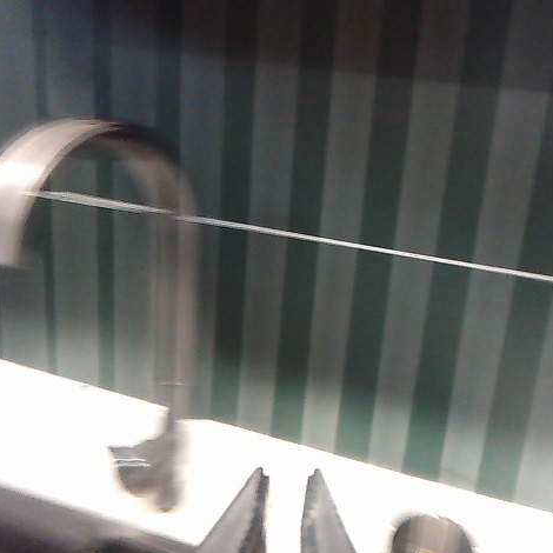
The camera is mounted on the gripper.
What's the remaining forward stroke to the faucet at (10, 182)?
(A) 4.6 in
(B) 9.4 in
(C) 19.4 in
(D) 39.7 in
B
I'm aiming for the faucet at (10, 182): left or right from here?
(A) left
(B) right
A
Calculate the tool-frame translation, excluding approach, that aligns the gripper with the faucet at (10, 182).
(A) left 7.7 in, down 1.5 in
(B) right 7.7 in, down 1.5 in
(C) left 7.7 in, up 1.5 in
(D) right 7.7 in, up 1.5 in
A
